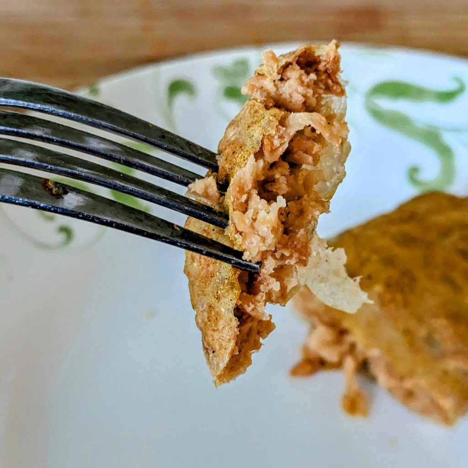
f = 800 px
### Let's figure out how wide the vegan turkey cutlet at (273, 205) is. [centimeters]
~2.5 cm

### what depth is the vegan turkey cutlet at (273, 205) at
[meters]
~0.119 m

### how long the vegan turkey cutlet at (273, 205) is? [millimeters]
~53 mm

